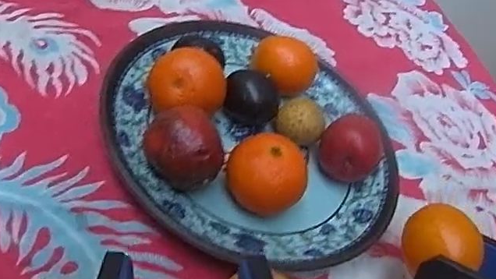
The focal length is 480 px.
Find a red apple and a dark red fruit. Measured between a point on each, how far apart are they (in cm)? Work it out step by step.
Red apple: at (352, 149), depth ~ 20.4 cm
Dark red fruit: at (183, 145), depth ~ 17.8 cm
Difference across the image ~ 7.5 cm
Depth difference = 20.4 - 17.8 = 2.6 cm
Total distance = sqrt(difference across the image**2 + depth difference**2) = sqrt(7.5**2 + 2.6**2) = 7.9 cm
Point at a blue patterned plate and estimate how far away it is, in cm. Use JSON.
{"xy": [334, 223], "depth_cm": 20.4}
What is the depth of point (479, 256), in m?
0.15
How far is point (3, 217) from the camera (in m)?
0.17
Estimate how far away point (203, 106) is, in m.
0.20
